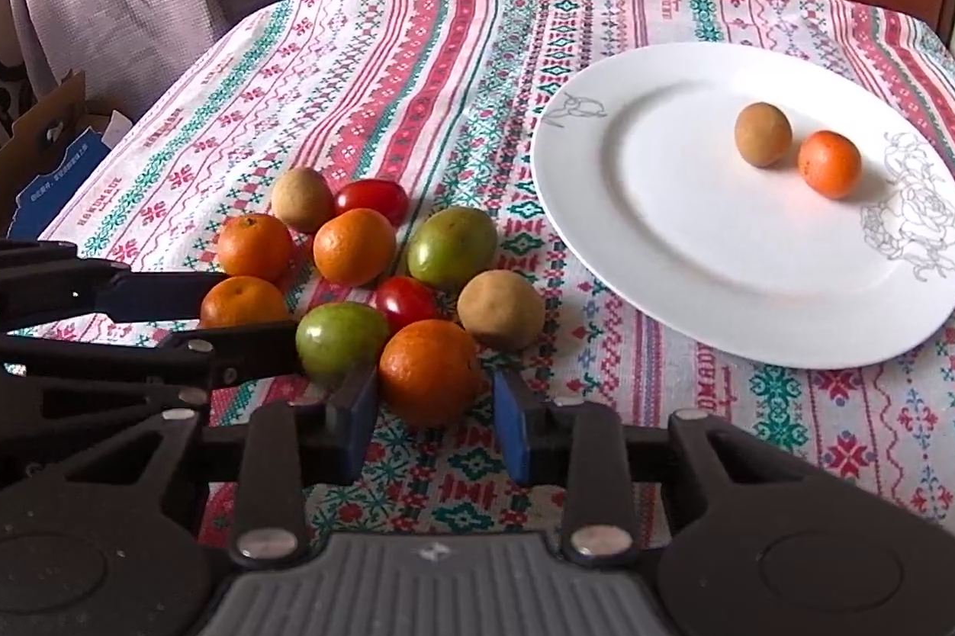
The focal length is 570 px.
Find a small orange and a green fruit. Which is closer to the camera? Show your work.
Small orange: pixel (430, 378), depth ≈ 15.5 cm
Green fruit: pixel (451, 248), depth ≈ 19.8 cm
Depths: 15.5 < 19.8
Answer: small orange
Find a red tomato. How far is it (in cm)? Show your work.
Location: (384, 196)
Opposite edges: (338, 191), (408, 207)
Size in the image = √((408 - 338)² + (207 - 191)²) = 72 px
Actual size ≈ 3.0 cm
Depth = focal length · actual size / size in the image = 570 · 3.0 / 72 = 23.8 cm
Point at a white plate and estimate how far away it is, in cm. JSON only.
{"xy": [735, 255], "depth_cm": 19.0}
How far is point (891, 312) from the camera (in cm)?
15.0
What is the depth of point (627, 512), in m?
0.062
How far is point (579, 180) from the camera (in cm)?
22.1
